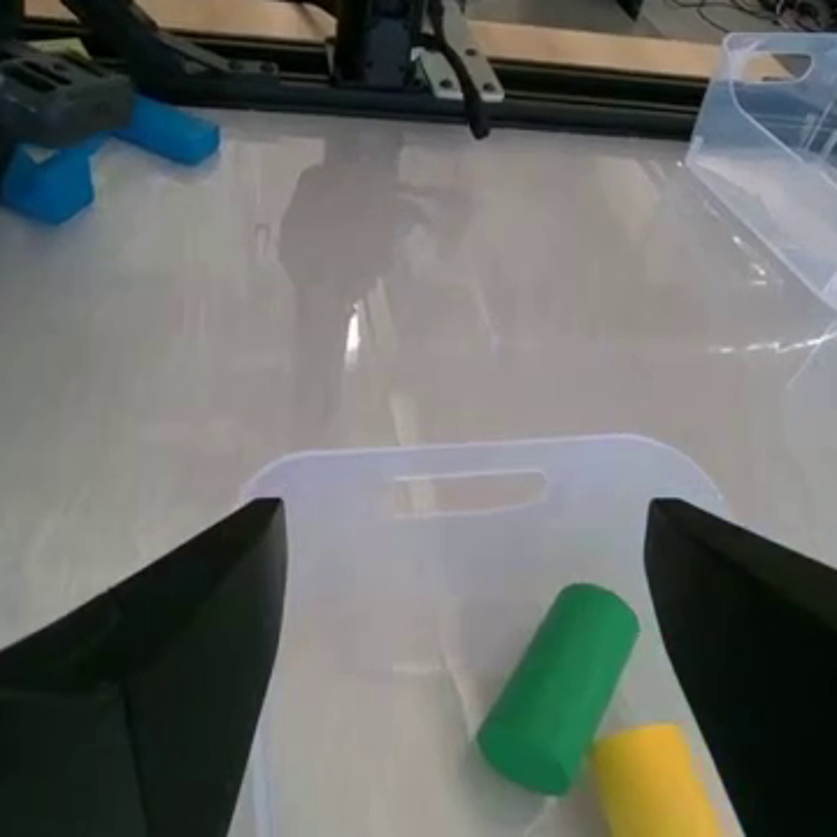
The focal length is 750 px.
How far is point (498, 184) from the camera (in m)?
0.468
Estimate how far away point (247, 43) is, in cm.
50.7
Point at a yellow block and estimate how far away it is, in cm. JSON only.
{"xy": [661, 780], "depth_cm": 21.1}
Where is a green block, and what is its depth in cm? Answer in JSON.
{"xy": [556, 682], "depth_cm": 22.5}
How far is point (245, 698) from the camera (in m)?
0.085
